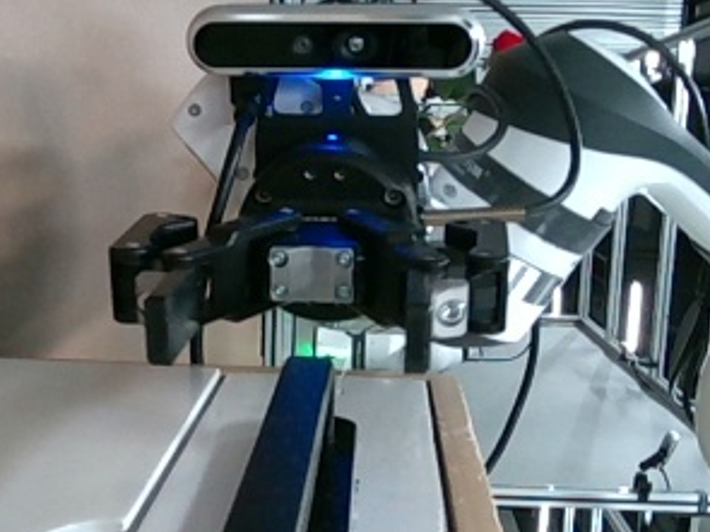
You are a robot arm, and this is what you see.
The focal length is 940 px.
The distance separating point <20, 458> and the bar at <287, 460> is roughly 12 centimeters.
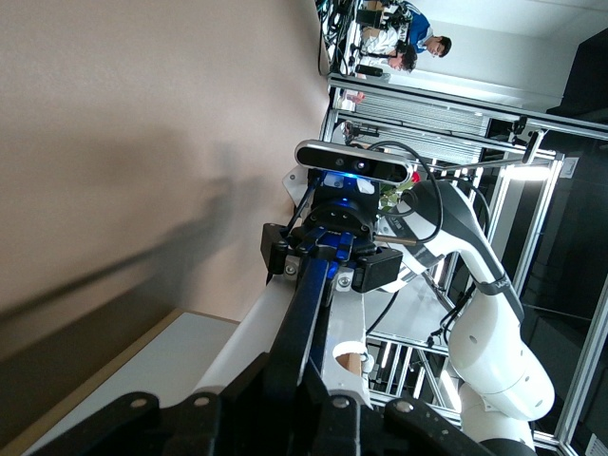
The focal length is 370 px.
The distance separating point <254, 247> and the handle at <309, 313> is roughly 58 centimeters.
